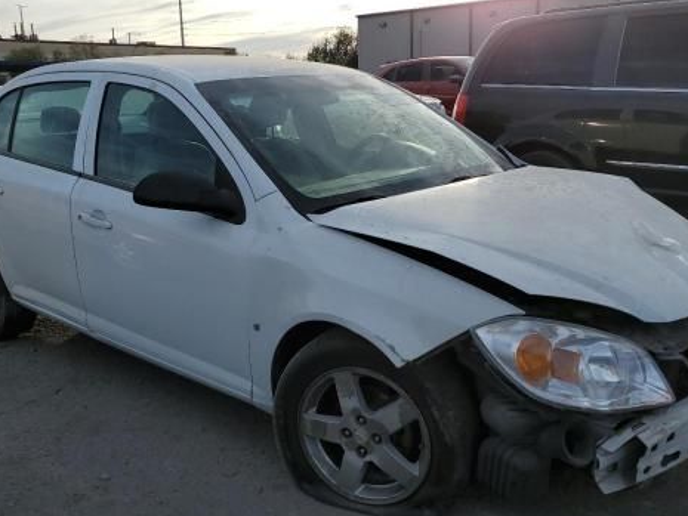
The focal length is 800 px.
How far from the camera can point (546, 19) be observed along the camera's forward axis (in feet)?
22.8

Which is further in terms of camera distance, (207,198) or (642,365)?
(207,198)

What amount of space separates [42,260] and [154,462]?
1438mm

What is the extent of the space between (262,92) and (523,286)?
5.57ft

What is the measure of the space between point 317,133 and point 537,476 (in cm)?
175

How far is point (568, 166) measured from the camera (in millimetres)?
6683

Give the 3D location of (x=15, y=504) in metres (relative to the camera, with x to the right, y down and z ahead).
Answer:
(-1.28, 0.96, 3.08)

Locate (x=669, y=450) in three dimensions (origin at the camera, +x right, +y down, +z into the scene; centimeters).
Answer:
(102, 61, 249)

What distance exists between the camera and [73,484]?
322cm

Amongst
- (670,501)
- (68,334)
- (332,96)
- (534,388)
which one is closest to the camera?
(534,388)

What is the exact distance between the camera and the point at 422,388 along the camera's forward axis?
262cm

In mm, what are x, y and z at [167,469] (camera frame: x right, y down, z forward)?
(-739, 888, 3323)

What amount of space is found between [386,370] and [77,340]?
2884mm

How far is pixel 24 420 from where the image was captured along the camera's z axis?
3.84 meters

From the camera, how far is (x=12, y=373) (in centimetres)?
446

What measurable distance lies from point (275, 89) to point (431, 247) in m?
1.41

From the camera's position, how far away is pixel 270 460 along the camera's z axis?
132 inches

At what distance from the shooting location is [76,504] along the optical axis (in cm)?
306

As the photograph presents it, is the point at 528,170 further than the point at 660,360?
Yes

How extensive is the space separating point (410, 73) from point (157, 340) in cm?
1441

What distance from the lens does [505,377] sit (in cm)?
245

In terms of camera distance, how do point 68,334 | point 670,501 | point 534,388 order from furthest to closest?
1. point 68,334
2. point 670,501
3. point 534,388
